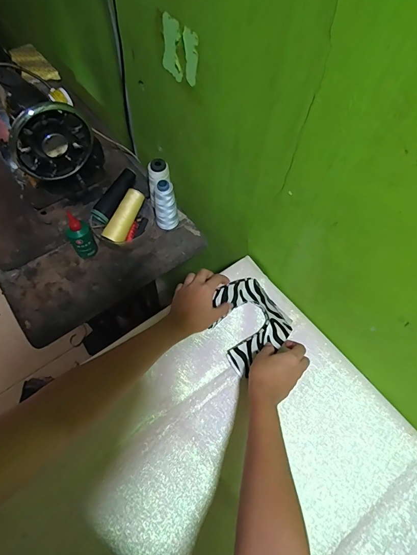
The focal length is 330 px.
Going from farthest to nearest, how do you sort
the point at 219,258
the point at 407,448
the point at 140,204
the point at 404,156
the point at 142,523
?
the point at 219,258
the point at 140,204
the point at 407,448
the point at 142,523
the point at 404,156

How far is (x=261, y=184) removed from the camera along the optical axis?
516 mm

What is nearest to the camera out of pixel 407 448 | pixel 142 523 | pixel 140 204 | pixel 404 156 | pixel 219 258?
pixel 404 156

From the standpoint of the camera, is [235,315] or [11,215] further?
[11,215]

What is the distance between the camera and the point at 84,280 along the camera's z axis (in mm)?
632

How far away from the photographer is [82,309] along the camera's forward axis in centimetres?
61.0

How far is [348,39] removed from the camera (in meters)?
0.298

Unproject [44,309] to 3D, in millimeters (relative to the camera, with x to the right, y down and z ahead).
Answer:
(-304, 60, 596)

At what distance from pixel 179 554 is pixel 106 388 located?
25.0 cm

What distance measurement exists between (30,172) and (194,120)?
1.005 feet

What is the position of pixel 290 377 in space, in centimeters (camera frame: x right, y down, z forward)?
(12.1, 14.7, 48.5)

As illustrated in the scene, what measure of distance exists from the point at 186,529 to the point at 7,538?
0.242m

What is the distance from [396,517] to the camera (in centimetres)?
46.3

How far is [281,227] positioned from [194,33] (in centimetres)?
30.5

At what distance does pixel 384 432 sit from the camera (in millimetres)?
510

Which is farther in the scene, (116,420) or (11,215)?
(11,215)

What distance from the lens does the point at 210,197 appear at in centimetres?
68.8

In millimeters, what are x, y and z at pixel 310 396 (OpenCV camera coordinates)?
(167, 196, 537)

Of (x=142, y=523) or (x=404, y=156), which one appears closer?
(x=404, y=156)

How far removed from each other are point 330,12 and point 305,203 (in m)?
0.211

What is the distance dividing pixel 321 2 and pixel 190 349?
47.1 centimetres

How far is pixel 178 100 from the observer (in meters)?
0.585

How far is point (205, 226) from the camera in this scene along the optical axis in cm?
77.6
